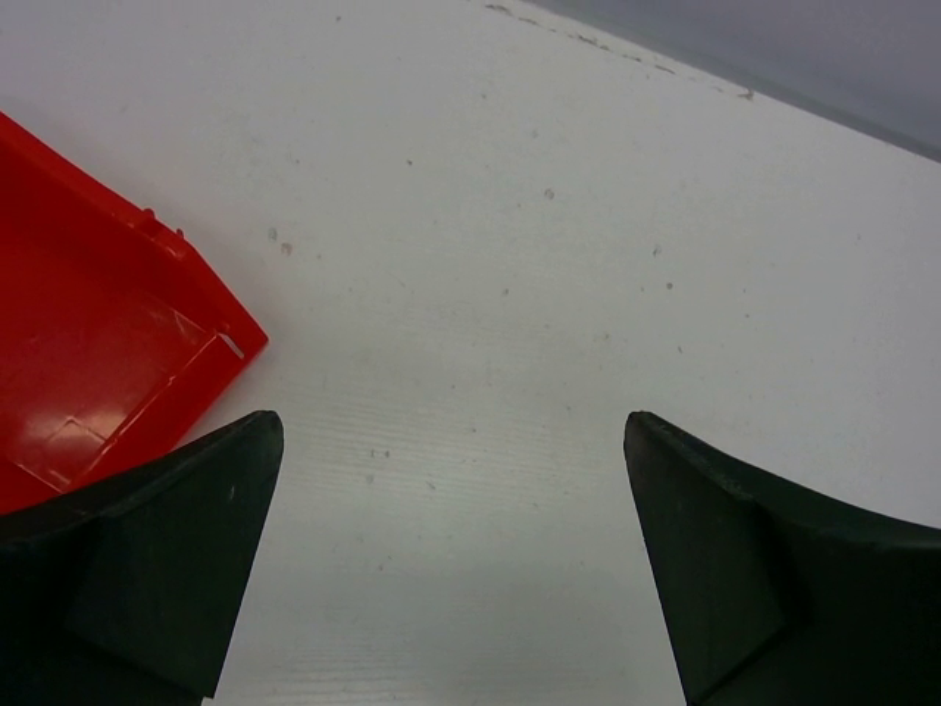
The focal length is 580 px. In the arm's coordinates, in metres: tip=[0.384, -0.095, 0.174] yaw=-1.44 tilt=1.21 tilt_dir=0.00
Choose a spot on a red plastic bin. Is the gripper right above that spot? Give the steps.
Red plastic bin: pixel (125, 334)
Where the gripper would land: (356, 509)
Offset right in the picture: about -0.121 m
Offset up in the picture: about 0.082 m
Picture right, in the arm's axes = (cos(yaw), sin(yaw)) = (cos(-1.44), sin(-1.44)) = (0.130, -0.991)
Picture up, in the arm's axes = (-sin(yaw), cos(yaw)) = (0.991, 0.130)
Move = offset right * picture right + offset up * picture up = -0.121 * (0.130, -0.991) + 0.082 * (0.991, 0.130) = (0.066, 0.131) m
New position = tip + move = (0.384, -0.095) + (0.066, 0.131) = (0.450, 0.036) m
Distance to move = sqrt(0.066^2 + 0.131^2) = 0.147 m
Lined up (within 0.02 m)? 0.147 >= 0.02, so no
